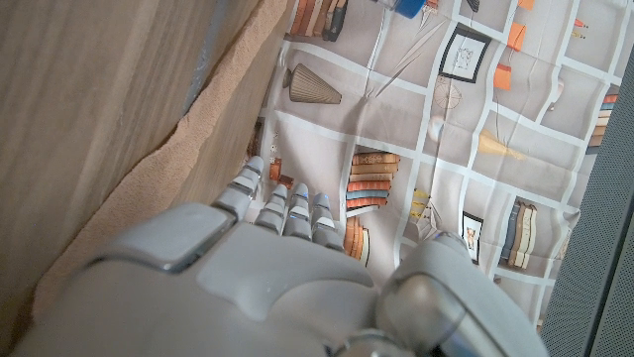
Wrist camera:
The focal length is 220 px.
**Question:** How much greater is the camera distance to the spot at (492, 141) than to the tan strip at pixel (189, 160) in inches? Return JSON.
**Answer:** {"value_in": 11.4}

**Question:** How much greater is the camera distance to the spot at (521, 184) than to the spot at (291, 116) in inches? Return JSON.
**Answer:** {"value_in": 3.2}

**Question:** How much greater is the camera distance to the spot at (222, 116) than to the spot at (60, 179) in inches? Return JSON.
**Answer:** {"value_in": 7.1}

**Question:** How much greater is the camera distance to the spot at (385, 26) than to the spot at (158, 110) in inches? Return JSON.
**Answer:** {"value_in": 12.6}

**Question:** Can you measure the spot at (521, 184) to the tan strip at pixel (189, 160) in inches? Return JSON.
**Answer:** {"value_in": 29.2}

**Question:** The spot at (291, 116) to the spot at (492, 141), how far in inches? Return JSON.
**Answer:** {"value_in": 19.4}

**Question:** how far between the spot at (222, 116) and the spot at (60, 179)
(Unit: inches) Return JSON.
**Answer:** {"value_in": 7.9}

